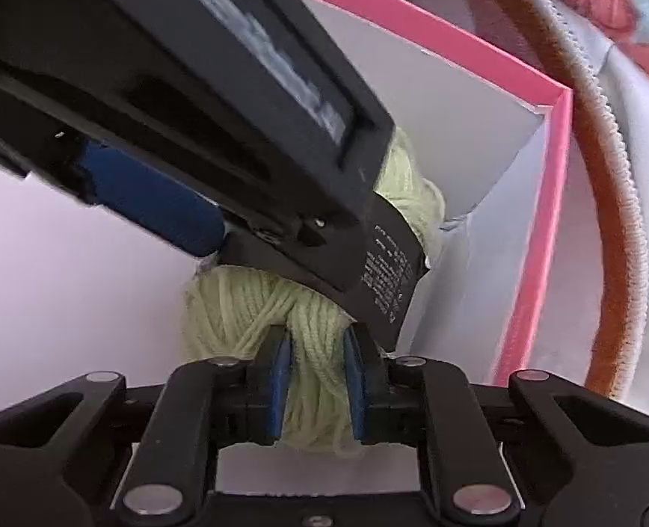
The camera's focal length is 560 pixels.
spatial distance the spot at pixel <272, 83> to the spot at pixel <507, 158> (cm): 16.9
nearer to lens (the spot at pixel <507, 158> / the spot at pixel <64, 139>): spot at pixel <64, 139>
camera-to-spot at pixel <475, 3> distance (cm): 21.9
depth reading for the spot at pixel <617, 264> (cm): 20.2
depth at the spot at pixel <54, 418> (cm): 7.8
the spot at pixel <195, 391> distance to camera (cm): 8.7
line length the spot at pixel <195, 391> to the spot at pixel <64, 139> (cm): 8.2
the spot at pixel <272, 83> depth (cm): 6.4
